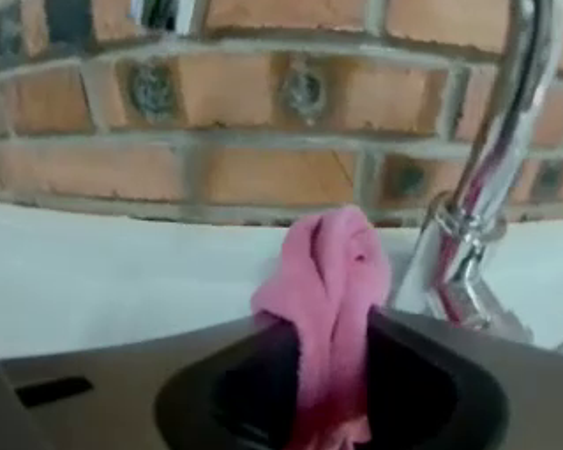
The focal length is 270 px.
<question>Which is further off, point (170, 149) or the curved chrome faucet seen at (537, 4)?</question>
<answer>When point (170, 149) and the curved chrome faucet seen at (537, 4) are compared by camera distance, the farther is point (170, 149).</answer>
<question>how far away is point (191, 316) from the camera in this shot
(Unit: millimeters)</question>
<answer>Looking through the camera, point (191, 316) is about 205 millimeters away.</answer>
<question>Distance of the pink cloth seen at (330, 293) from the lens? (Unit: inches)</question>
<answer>From the viewpoint of this photo, the pink cloth seen at (330, 293) is 4.0 inches away.</answer>
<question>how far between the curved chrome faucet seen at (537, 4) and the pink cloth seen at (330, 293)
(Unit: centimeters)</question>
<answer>Taking depth into account, the curved chrome faucet seen at (537, 4) and the pink cloth seen at (330, 293) are 13.0 centimeters apart.</answer>
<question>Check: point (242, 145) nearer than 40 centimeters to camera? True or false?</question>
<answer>True</answer>
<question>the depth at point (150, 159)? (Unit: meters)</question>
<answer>The depth of point (150, 159) is 0.191 meters.</answer>
